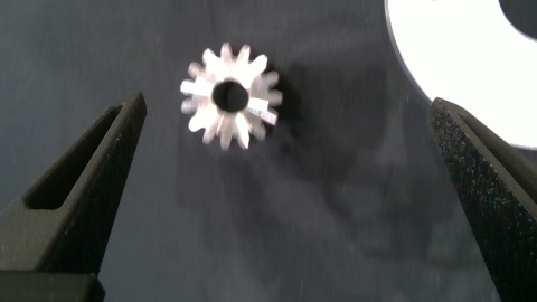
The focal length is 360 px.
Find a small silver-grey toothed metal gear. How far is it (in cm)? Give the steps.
Position in the image: (231, 122)
Endpoints: (188, 98), (281, 93)
Span in pixels = sqrt((281 - 188)^2 + (98 - 93)^2) = 93 px
Real span ≈ 3.8 cm
Depth = focal length * real span / span in pixels = 360 * 3.8 / 93 = 14.7 cm
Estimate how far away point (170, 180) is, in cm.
18.2
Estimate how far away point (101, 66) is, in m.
0.18
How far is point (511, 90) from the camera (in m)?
0.15
